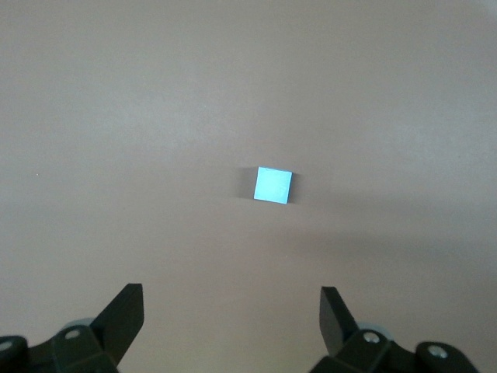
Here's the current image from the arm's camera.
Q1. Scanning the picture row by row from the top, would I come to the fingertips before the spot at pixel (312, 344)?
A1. yes

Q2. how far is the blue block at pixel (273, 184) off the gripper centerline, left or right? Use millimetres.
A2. right: 51 millimetres

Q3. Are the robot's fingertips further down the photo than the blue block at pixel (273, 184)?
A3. yes

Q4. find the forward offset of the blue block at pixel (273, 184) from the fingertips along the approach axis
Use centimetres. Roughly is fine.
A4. 39 centimetres

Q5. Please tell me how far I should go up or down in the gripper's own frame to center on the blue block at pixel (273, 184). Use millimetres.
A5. up: 38 millimetres

